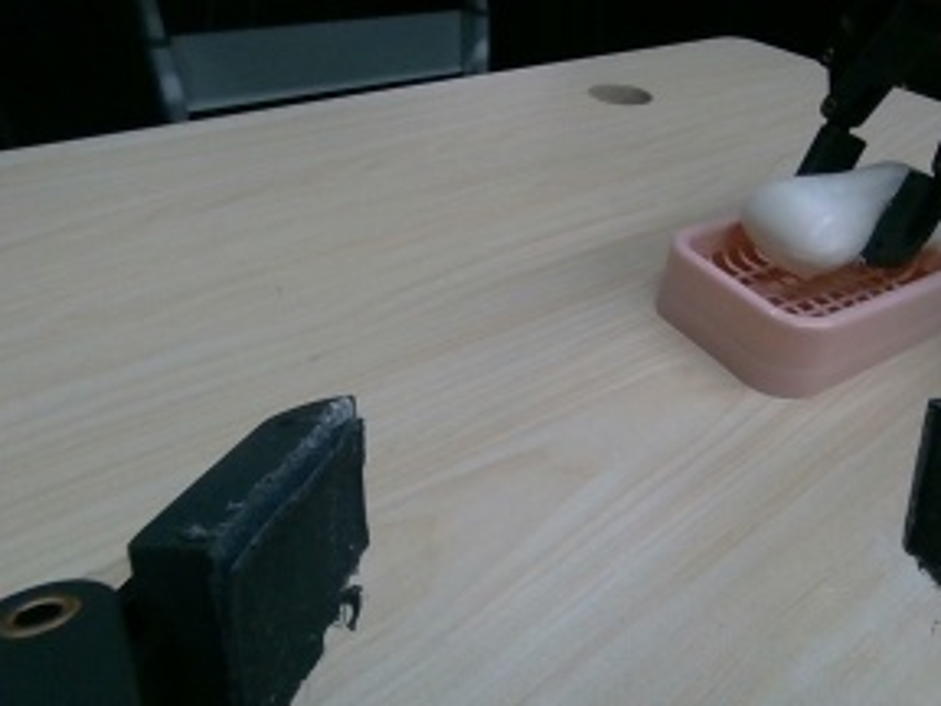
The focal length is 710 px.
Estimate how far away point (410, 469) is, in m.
0.235
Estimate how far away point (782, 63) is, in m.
0.640
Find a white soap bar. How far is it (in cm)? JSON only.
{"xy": [808, 217], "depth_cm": 27.6}
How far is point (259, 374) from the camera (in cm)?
26.3
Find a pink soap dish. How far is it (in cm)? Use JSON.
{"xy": [789, 328], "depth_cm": 26.5}
